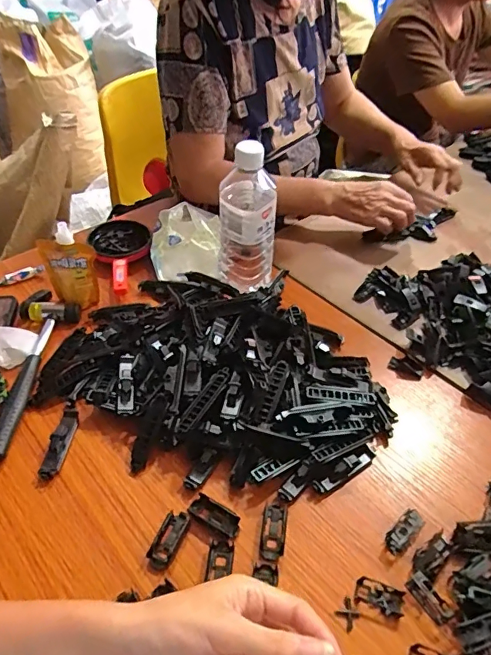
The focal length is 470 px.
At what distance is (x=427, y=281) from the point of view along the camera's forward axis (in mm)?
676

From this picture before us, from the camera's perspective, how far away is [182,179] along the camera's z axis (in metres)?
0.795

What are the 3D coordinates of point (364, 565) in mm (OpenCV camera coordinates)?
(105, 209, 411)

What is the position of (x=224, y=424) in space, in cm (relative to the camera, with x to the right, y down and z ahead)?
(-2.1, 9.5, 46.0)

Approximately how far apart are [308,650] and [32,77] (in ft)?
6.690

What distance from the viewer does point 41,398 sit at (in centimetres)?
51.3

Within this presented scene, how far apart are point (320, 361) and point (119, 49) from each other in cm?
194.6

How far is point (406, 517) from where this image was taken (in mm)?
433

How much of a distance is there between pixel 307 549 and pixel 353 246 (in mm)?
492

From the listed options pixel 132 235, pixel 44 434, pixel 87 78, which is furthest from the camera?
pixel 87 78

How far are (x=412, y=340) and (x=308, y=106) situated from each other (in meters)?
0.513

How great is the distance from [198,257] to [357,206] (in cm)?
26.5

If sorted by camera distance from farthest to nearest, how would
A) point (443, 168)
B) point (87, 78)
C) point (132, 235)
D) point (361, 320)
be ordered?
point (87, 78) > point (443, 168) > point (132, 235) > point (361, 320)

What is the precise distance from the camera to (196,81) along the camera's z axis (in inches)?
27.11

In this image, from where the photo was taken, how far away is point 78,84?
1818 mm

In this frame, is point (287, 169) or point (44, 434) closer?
point (44, 434)

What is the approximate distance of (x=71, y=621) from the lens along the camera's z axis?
0.266m

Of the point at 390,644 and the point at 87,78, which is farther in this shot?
the point at 87,78

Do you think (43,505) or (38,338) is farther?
(38,338)

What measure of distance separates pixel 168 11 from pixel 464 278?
558 mm

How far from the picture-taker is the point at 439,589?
1.300ft

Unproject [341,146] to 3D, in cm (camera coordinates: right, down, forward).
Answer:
(30.9, -58.1, 150.3)

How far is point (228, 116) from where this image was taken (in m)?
0.745
